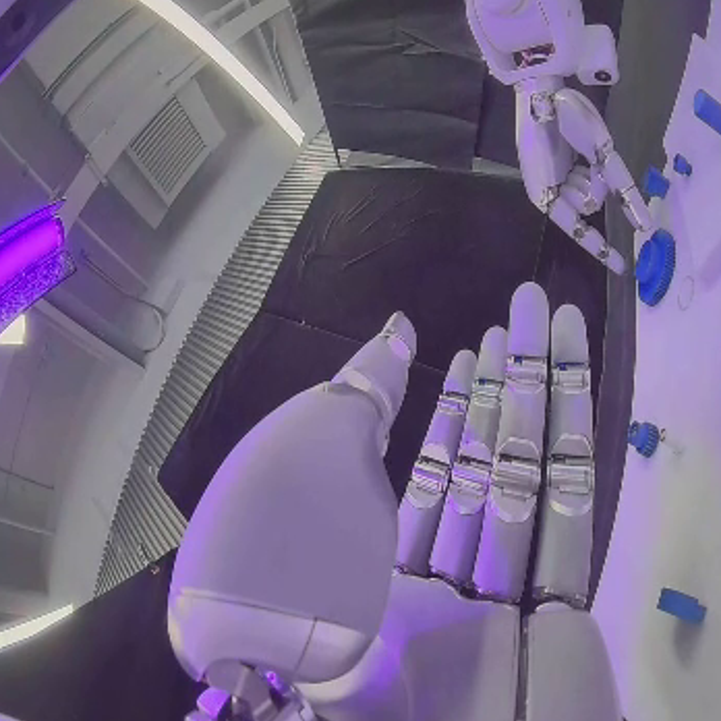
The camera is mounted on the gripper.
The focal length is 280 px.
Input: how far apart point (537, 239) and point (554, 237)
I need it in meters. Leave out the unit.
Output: 0.06
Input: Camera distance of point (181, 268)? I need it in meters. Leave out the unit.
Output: 1.60
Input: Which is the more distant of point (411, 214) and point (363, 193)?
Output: point (363, 193)
